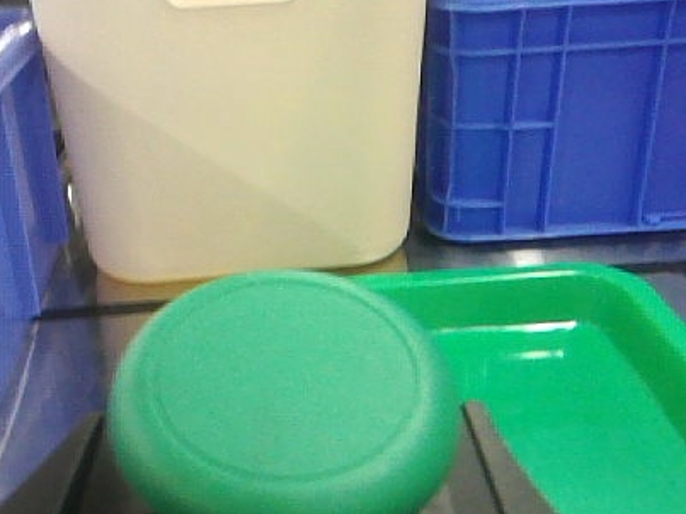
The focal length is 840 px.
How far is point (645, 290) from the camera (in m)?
0.469
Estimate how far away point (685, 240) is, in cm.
58.3
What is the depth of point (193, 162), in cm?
51.9
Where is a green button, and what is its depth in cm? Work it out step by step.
Position in the image: (285, 412)
Endpoints: (109, 414), (458, 414)
Size in the image = 458 − 109 = 349 px
Actual size ≈ 3.5 cm
Distance from the camera = focal length × actual size / size in the image = 840 × 3.5 / 349 = 8.4 cm
